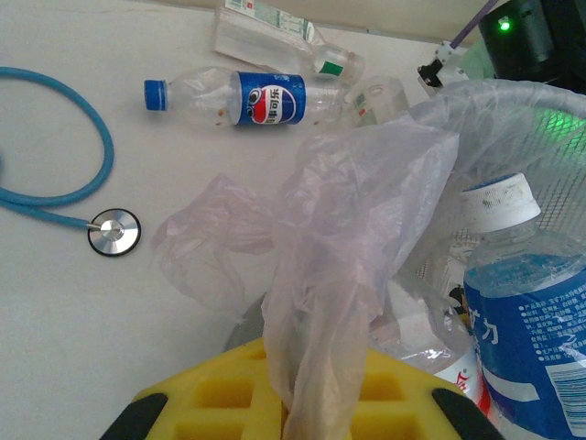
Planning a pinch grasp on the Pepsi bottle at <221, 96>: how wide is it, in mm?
Something like 56 mm.

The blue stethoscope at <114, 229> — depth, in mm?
Roughly 332 mm from the viewpoint.

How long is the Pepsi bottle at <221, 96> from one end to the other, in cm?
22.7 cm or so.

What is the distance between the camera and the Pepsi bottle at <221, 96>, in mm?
Roughly 376 mm from the viewpoint.

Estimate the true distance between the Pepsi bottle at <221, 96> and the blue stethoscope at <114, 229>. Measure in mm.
That's roughly 170 mm.

